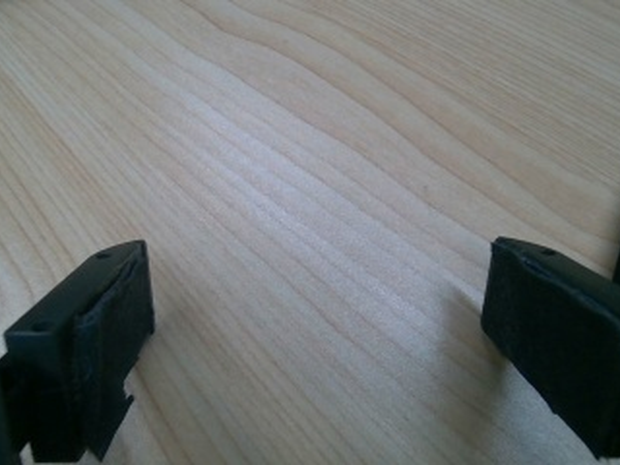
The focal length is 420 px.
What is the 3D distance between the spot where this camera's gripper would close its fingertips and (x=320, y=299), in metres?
0.013

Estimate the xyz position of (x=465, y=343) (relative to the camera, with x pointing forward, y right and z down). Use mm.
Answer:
(103, 37, 26)

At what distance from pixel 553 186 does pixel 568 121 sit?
29mm

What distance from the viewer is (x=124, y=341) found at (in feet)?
0.235

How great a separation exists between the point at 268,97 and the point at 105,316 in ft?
0.314

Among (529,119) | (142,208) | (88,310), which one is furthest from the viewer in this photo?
(529,119)

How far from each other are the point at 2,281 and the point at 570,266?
12.6 centimetres

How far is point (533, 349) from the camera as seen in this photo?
0.251ft

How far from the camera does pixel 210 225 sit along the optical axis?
114 mm

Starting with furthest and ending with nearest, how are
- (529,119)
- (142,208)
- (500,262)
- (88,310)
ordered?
1. (529,119)
2. (142,208)
3. (500,262)
4. (88,310)

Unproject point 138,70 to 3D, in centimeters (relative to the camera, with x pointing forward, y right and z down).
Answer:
(14.1, -5.9, -5.6)

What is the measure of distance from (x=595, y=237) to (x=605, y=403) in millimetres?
71

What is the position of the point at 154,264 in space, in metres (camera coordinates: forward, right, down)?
(0.107, -0.041, 0.008)

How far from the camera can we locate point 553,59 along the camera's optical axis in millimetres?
155

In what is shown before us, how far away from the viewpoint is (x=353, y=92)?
142 mm

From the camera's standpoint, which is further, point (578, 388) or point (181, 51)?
point (181, 51)

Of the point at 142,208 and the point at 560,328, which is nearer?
the point at 560,328

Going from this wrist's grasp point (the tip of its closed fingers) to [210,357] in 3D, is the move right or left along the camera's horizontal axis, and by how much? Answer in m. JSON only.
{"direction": "left", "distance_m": 0.024}

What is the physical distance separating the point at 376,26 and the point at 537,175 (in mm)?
80

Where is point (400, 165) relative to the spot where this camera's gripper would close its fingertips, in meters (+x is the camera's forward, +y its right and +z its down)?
(0.015, 0.026, -0.026)

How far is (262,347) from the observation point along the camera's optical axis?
99mm

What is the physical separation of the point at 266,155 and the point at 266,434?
7.6 cm

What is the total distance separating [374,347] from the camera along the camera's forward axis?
0.330 ft

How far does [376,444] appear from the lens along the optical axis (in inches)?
3.56

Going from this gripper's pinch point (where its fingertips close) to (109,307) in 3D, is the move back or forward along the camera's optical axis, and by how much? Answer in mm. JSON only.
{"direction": "back", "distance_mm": 48}

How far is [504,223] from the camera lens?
0.120 metres

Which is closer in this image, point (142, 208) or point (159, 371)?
point (159, 371)
